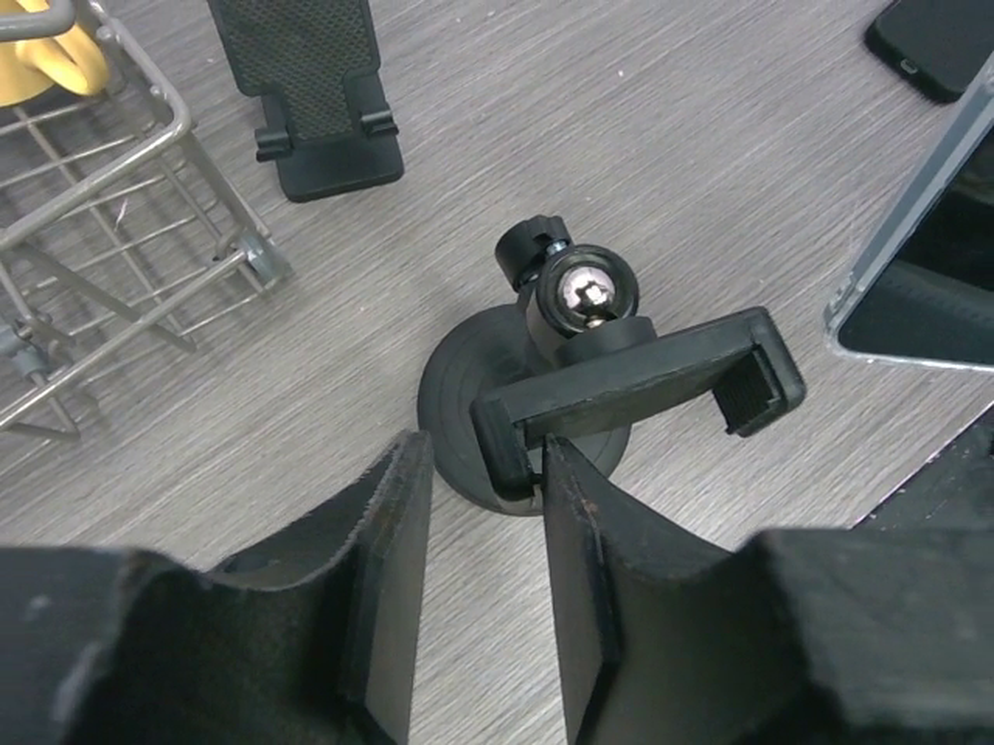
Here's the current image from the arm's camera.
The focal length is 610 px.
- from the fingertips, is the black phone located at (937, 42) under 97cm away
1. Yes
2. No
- 1.
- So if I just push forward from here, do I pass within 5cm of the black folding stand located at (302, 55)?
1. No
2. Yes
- 1.
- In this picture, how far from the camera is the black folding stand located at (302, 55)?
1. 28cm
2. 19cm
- 1.
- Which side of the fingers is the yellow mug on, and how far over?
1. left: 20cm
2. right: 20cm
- 1.
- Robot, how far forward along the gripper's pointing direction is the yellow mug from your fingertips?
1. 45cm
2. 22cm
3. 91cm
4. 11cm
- 2.
